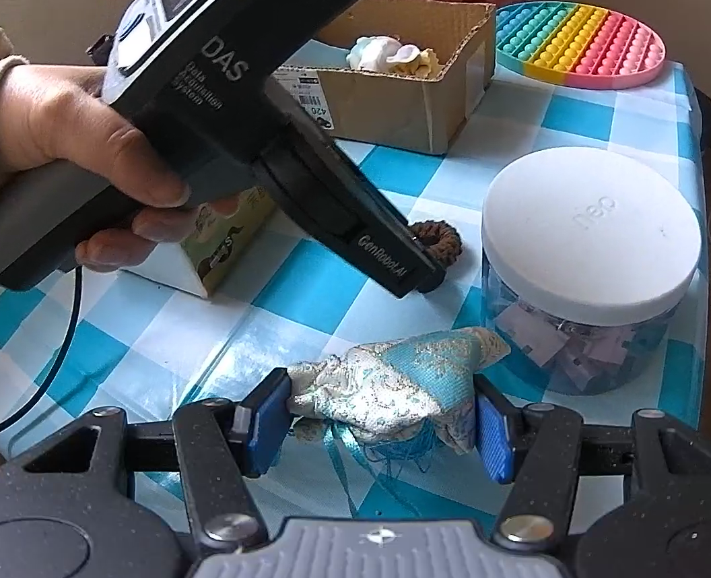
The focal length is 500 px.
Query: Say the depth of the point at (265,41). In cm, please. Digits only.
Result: 12.4
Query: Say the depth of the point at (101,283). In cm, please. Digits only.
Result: 32.1
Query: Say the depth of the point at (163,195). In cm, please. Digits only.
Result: 15.5
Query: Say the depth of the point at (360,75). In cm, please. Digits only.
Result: 31.8
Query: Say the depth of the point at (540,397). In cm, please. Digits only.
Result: 22.0
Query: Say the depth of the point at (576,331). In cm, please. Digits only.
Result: 18.2
